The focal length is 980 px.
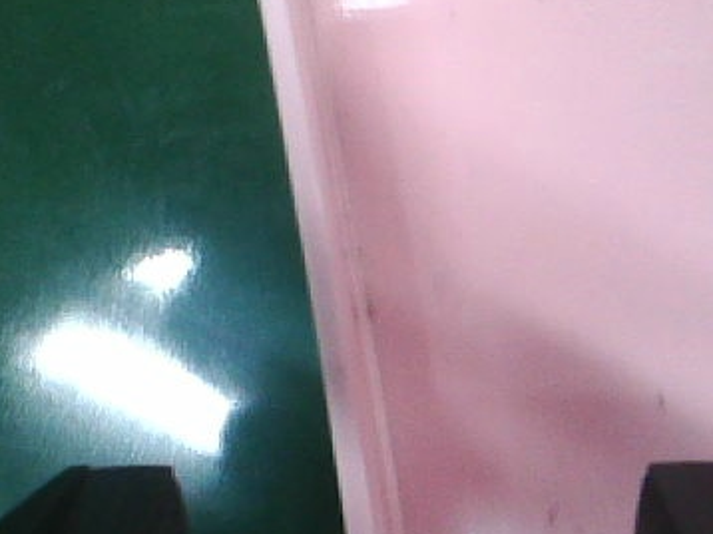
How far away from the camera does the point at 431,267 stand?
0.789 feet

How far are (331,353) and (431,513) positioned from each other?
4.5 centimetres

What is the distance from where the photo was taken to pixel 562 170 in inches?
9.64

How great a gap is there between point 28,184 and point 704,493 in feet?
0.634

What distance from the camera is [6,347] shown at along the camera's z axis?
0.802 feet

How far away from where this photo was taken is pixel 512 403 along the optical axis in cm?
23.6

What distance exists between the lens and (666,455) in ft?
0.767

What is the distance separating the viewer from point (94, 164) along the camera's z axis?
249 millimetres

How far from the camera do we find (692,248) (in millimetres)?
242

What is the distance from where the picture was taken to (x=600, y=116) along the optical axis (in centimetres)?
24.8

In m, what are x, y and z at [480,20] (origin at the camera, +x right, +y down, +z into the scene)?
(0.032, -0.062, 0.251)

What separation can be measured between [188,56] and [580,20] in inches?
3.93

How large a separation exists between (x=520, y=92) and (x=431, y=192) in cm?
3.5

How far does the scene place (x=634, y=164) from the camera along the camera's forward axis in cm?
24.6

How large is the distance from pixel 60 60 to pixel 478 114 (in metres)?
0.105

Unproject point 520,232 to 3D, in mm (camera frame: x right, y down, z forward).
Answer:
(41, -9, 242)

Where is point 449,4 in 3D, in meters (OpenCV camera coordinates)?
(0.024, -0.066, 0.250)

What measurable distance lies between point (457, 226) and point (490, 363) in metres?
0.035
